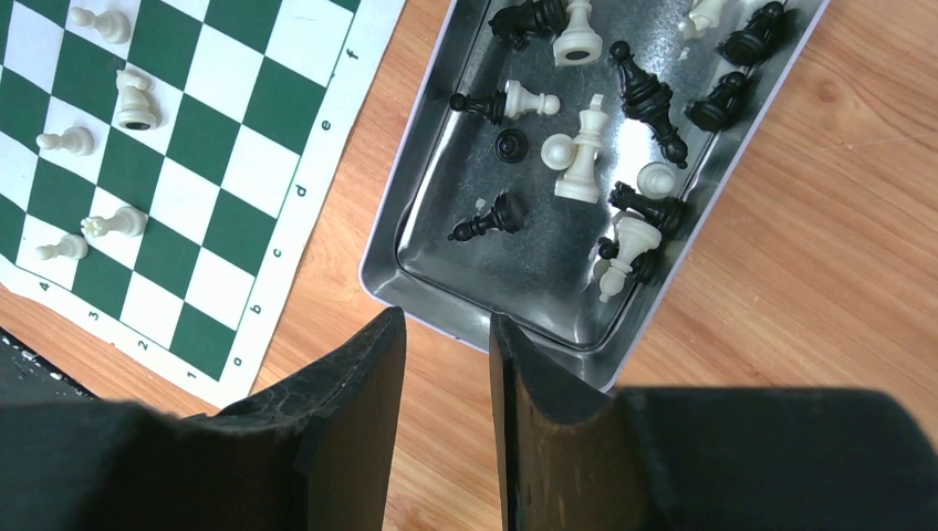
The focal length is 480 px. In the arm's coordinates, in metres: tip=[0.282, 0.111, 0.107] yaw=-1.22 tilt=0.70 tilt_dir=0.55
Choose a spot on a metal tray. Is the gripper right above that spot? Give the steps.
Metal tray: at (519, 276)
Spot straight below the gripper: (484, 265)
Error right in the picture ≈ 0.017 m
Error up in the picture ≈ -0.005 m
Picture right, in the arm's axes = (cos(yaw), sin(yaw)) = (cos(-1.22), sin(-1.22)) = (0.344, -0.939)
Picture up, in the arm's axes = (-sin(yaw), cos(yaw)) = (0.939, 0.344)
Move = error right * picture right + error up * picture up = 0.017 * (0.344, -0.939) + (-0.005) * (0.939, 0.344) = (0.001, -0.018) m
New position = tip + move = (0.282, 0.111) + (0.001, -0.018) = (0.283, 0.093) m
Distance to move = sqrt(0.001^2 + (-0.018)^2) = 0.018 m
Lined up (within 0.02 m)? 0.018 < 0.02, so yes
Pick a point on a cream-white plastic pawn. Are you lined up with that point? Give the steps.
Cream-white plastic pawn: at (639, 237)
Spot straight below the gripper: (484, 265)
Error right in the picture ≈ 0.070 m
Error up in the picture ≈ 0.017 m
Picture right, in the arm's axes = (cos(yaw), sin(yaw)) = (cos(-1.22), sin(-1.22)) = (0.344, -0.939)
Picture up, in the arm's axes = (-sin(yaw), cos(yaw)) = (0.939, 0.344)
Move = error right * picture right + error up * picture up = 0.070 * (0.344, -0.939) + 0.017 * (0.939, 0.344) = (0.040, -0.060) m
New position = tip + move = (0.282, 0.111) + (0.040, -0.060) = (0.322, 0.051) m
Distance to move = sqrt(0.040^2 + (-0.060)^2) = 0.072 m
Lined up (within 0.02 m)? 0.072 >= 0.02, so no
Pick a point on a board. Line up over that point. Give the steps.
Board: at (259, 69)
Spot straight below the gripper: (484, 265)
Error right in the picture ≈ -0.115 m
Error up in the picture ≈ 0.097 m
Picture right, in the arm's axes = (cos(yaw), sin(yaw)) = (cos(-1.22), sin(-1.22)) = (0.344, -0.939)
Picture up, in the arm's axes = (-sin(yaw), cos(yaw)) = (0.939, 0.344)
Move = error right * picture right + error up * picture up = -0.115 * (0.344, -0.939) + 0.097 * (0.939, 0.344) = (0.052, 0.141) m
New position = tip + move = (0.282, 0.111) + (0.052, 0.141) = (0.334, 0.252) m
Distance to move = sqrt(0.052^2 + 0.141^2) = 0.150 m
Lined up before the move (within 0.02 m)? 0.150 >= 0.02, so no
